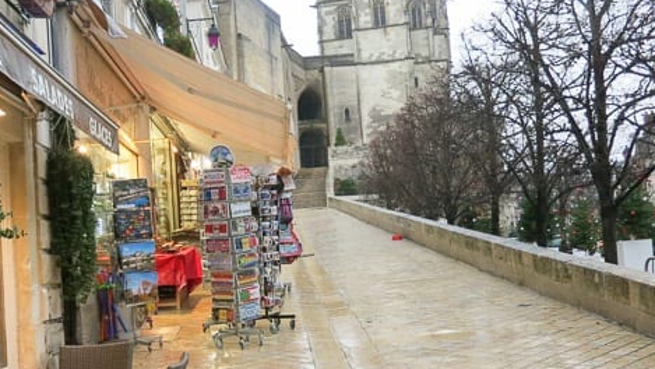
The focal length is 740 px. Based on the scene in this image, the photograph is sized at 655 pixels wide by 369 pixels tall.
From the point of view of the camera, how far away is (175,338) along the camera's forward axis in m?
8.76

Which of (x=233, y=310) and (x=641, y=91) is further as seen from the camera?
(x=641, y=91)

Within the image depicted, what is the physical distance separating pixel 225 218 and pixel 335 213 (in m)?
31.6

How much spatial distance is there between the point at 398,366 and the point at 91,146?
450 centimetres

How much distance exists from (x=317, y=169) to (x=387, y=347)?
51.8 m

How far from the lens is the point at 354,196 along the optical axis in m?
52.5

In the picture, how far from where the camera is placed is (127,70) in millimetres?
9153

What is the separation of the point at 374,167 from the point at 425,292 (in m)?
28.8

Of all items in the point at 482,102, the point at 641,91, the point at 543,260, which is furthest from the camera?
the point at 482,102

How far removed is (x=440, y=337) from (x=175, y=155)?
11742 millimetres

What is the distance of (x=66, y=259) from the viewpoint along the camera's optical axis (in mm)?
6938

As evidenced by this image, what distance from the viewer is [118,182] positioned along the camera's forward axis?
862cm

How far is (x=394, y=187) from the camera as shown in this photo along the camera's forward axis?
3638 centimetres

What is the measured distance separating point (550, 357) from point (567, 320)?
2.11 m

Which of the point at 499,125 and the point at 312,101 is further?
the point at 312,101

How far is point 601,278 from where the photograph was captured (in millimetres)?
9026

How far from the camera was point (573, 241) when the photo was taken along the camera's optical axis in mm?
25434

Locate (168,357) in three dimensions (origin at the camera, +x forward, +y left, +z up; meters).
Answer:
(7.54, 1.66, -1.80)

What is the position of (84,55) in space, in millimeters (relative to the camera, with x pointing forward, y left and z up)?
(8183, 2727, 1451)

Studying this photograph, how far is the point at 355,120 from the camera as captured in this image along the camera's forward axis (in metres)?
69.8

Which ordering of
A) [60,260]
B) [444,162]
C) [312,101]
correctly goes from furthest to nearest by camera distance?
1. [312,101]
2. [444,162]
3. [60,260]

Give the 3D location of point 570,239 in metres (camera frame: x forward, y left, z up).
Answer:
(25.83, -8.14, -1.89)

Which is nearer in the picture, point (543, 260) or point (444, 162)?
point (543, 260)
